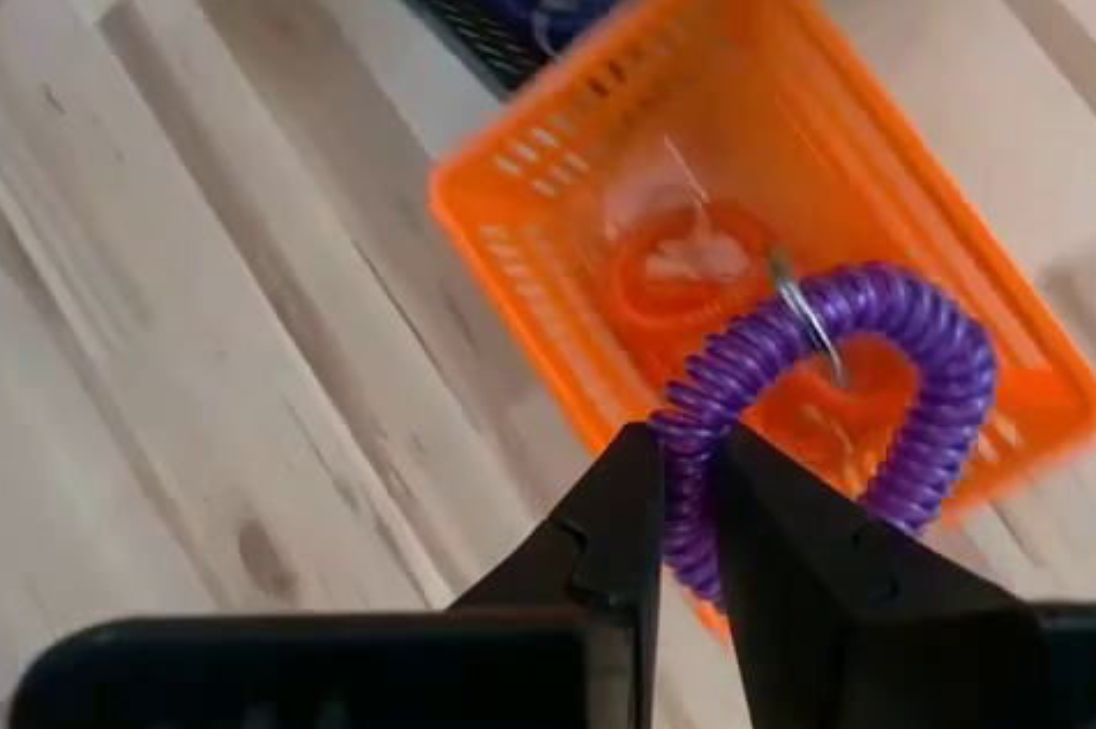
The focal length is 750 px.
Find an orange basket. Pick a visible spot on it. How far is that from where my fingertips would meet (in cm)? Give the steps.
Where the fingertips would meet: at (689, 453), depth ≈ 10.9 cm
Orange basket: at (718, 77), depth ≈ 23.5 cm
Forward = object depth − fingertip depth = 23.5 − 10.9 = 12.6 cm
Right of the fingertips ≈ 2.1 cm
Down from the fingertips ≈ -9.7 cm
Straight-line distance = √(forward² + right² + down²) = √(12.6² + 2.1² + (-9.7)²) = 16.0 cm
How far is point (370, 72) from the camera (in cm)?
27.9
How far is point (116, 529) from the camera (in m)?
0.317
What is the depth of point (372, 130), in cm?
27.9
